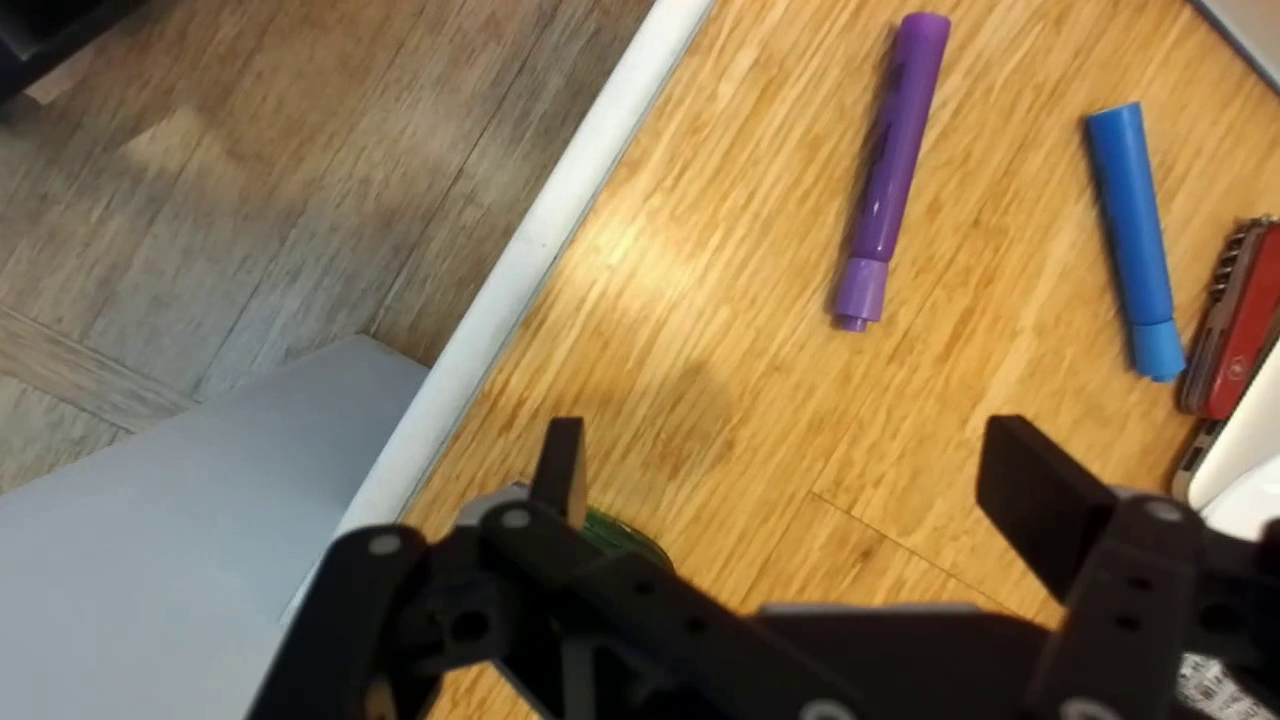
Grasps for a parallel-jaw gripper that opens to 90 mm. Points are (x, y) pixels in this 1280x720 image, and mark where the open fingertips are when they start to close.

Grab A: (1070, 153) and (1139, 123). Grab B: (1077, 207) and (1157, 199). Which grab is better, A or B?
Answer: B

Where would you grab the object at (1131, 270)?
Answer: [[1070, 269], [1185, 235]]

